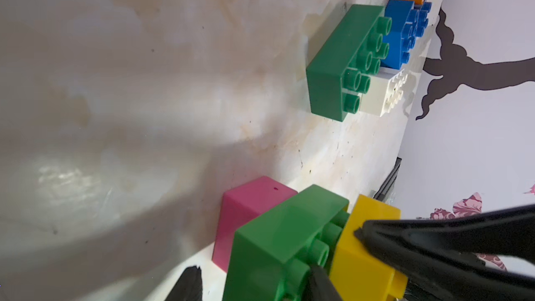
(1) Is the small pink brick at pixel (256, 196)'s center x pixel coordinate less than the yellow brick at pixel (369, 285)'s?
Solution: yes
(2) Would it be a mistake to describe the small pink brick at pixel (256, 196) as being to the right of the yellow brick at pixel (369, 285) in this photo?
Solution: yes
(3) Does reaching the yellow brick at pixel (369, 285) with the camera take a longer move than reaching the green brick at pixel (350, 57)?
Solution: no
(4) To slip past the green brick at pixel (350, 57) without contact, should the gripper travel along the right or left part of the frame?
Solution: left
